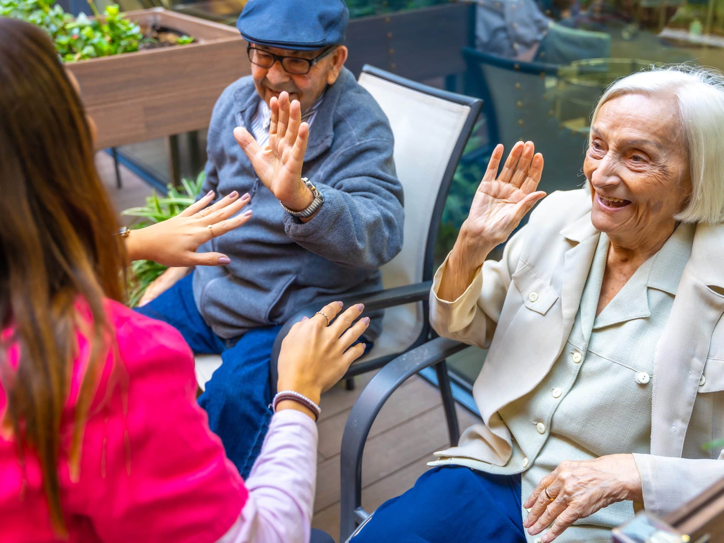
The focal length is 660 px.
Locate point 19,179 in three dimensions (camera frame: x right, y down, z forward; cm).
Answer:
(-38, -10, 72)

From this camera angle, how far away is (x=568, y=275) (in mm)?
1467

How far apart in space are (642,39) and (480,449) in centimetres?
130

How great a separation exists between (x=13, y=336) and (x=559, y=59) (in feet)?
6.48

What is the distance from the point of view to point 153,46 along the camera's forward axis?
130 inches

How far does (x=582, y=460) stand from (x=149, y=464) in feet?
2.99

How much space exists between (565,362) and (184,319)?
1144 millimetres

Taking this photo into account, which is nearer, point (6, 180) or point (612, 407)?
point (6, 180)

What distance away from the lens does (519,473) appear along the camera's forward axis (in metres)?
1.52

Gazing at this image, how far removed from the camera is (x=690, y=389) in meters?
1.27

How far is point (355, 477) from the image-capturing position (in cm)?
155

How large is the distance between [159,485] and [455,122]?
4.65 ft

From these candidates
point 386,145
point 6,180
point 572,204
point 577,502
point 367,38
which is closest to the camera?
point 6,180

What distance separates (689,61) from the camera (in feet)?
5.64

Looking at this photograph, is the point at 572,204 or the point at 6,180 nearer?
the point at 6,180

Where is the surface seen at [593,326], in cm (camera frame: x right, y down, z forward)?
(50, 12, 143)

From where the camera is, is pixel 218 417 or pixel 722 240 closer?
pixel 722 240

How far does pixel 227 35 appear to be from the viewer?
326 cm

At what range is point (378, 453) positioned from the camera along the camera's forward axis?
2.43 m

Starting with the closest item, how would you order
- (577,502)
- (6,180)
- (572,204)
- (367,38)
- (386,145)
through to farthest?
1. (6,180)
2. (577,502)
3. (572,204)
4. (386,145)
5. (367,38)

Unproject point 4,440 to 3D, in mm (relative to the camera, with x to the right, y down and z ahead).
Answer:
(-394, 186, 713)

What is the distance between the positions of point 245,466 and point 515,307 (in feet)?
2.65

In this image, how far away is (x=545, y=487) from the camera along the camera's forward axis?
1293 millimetres
